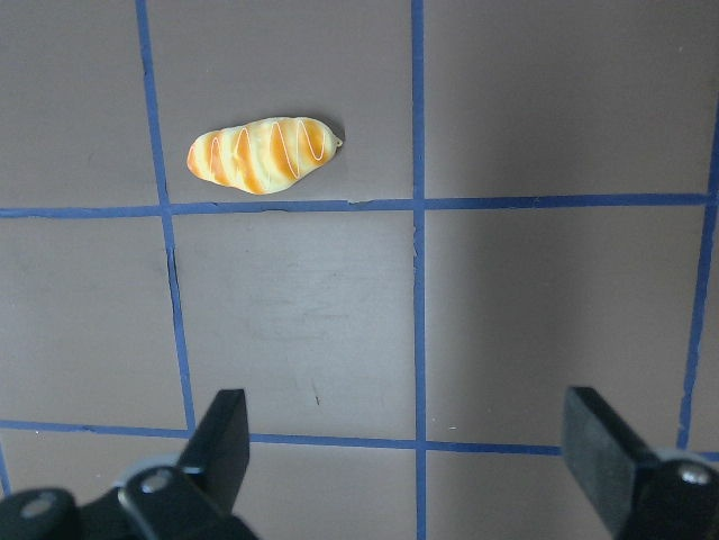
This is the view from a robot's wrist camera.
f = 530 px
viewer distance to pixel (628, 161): 43.4 cm.
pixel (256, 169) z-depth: 44.2 cm.
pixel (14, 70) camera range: 48.7 cm.
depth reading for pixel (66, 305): 54.2 cm.
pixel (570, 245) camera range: 45.8 cm.
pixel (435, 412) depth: 51.5 cm.
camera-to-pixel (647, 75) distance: 41.7 cm.
